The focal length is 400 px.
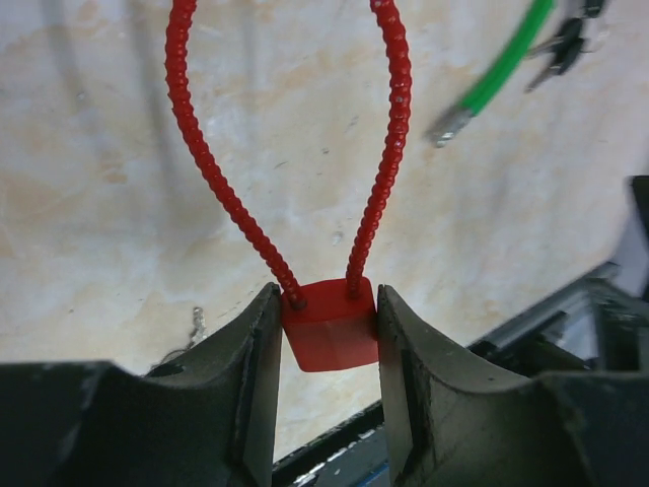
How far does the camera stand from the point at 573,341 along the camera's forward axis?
601 millimetres

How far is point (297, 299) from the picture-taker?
0.430ft

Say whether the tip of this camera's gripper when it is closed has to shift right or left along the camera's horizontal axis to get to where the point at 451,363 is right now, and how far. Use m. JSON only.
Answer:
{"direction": "right", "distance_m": 0.023}

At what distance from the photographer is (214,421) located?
6.0 centimetres

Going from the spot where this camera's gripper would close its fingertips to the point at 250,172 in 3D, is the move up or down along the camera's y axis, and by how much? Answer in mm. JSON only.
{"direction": "up", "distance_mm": 52}

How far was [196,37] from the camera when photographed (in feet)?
0.479

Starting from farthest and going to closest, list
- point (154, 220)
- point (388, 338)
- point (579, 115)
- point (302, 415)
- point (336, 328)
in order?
point (579, 115)
point (302, 415)
point (154, 220)
point (336, 328)
point (388, 338)

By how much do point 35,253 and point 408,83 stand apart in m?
0.138

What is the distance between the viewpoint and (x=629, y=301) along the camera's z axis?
0.203 metres

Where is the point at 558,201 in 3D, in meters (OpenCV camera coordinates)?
(0.241, -0.045, 0.415)

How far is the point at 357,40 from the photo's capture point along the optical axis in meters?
0.190

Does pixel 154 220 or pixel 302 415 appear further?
pixel 302 415

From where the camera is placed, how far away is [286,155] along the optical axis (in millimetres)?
189

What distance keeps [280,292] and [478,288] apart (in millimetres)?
284

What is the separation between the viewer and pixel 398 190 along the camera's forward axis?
249mm

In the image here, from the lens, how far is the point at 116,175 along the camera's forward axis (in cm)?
14.7

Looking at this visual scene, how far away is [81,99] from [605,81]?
441mm

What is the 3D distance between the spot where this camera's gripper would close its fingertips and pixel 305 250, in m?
0.074

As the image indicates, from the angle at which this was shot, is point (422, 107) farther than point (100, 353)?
Yes

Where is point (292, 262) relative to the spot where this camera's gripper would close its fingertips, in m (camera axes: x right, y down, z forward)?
(-0.021, -0.009, 0.068)

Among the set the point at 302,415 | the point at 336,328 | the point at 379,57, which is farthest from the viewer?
the point at 302,415

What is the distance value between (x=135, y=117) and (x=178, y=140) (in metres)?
0.018

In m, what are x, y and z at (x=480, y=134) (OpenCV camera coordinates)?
(0.108, -0.078, 0.282)

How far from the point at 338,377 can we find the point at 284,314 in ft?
0.564

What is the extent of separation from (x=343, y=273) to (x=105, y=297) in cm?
13.2

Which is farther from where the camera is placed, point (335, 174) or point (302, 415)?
point (302, 415)

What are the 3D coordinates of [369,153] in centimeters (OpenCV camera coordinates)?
(2.2, -5.1, 22.2)
